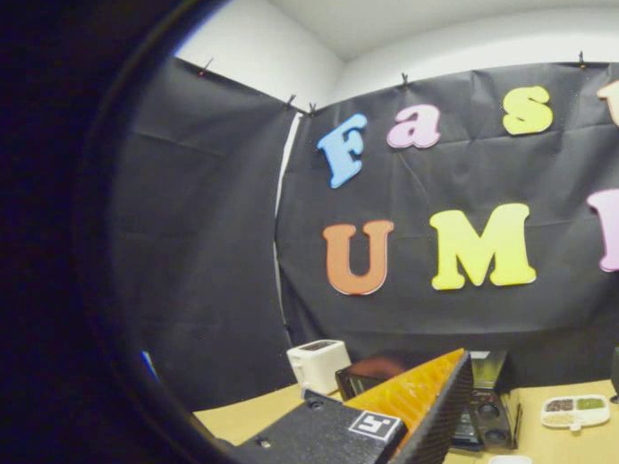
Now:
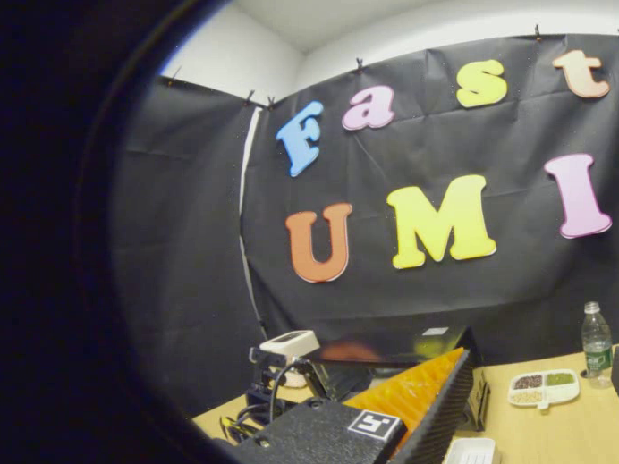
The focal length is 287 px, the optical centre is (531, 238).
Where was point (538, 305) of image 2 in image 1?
[572, 333]
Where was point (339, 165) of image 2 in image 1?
[382, 182]
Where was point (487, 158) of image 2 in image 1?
[531, 188]
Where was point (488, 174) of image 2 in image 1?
[532, 204]
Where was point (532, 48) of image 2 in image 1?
[577, 76]
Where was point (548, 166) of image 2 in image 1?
[591, 200]
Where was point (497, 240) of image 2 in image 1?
[537, 268]
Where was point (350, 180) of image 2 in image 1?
[392, 197]
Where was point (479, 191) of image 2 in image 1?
[523, 220]
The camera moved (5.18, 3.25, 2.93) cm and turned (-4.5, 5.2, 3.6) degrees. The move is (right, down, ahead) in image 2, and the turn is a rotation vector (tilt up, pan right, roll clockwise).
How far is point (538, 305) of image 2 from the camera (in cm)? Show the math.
Same point in image 1: (572, 333)
Lens distortion: too large to triangulate
Depth ≈ 90.2 cm
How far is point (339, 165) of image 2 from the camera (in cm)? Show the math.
Same point in image 1: (382, 182)
Lens distortion: too large to triangulate
Depth ≈ 88.8 cm
